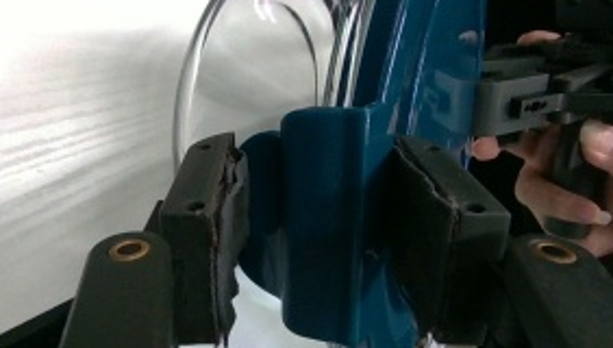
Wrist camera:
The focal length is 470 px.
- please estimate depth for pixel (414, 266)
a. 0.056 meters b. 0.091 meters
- b.
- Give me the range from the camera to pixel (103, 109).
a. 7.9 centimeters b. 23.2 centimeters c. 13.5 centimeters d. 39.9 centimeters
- d.
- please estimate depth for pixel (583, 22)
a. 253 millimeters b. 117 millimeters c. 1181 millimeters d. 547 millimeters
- a.
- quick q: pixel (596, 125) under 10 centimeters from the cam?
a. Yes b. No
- b.
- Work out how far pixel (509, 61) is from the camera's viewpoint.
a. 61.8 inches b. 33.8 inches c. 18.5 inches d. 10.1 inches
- d.
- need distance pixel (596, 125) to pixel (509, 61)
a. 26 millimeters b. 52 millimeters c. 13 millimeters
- b.
